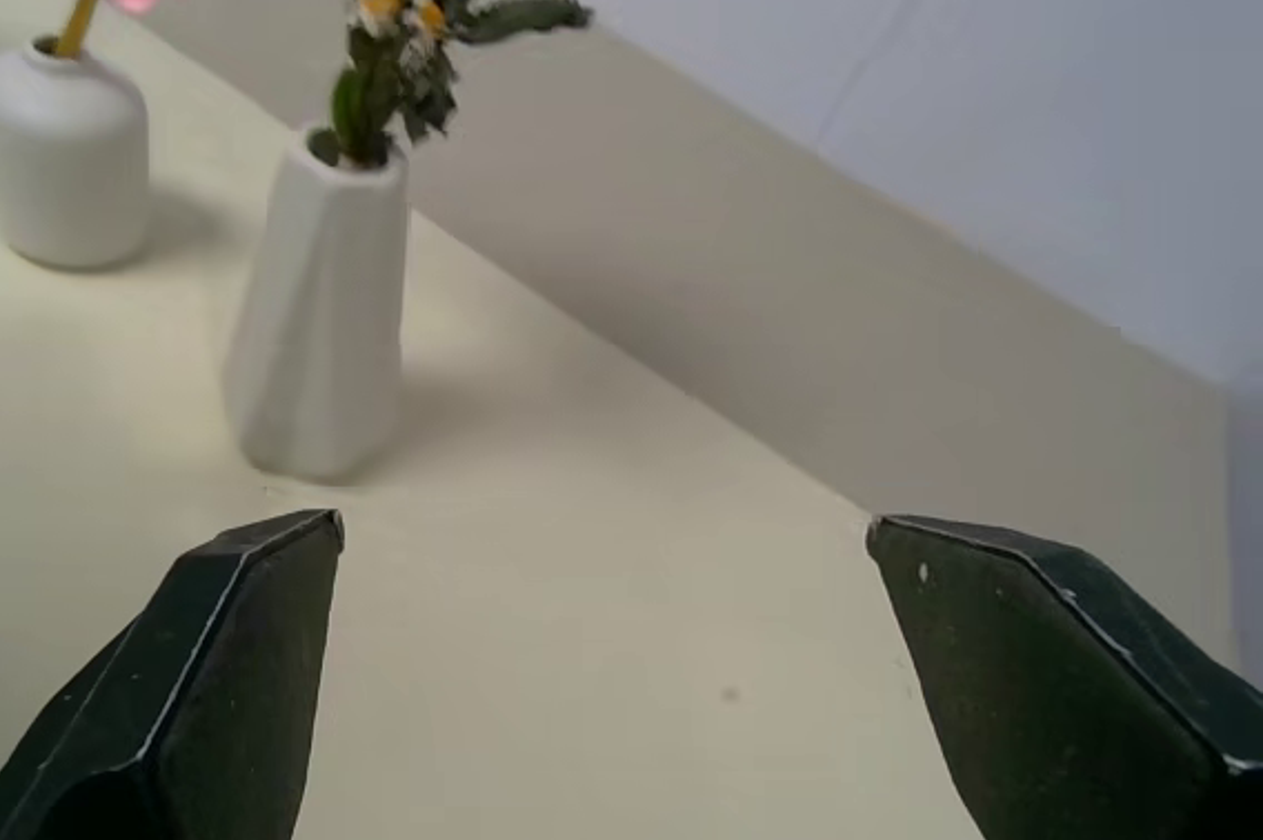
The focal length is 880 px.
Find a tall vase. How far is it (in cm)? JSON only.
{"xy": [316, 356], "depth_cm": 35.1}
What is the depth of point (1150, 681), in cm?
6.3
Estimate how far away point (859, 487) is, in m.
0.515
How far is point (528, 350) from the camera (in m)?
0.501
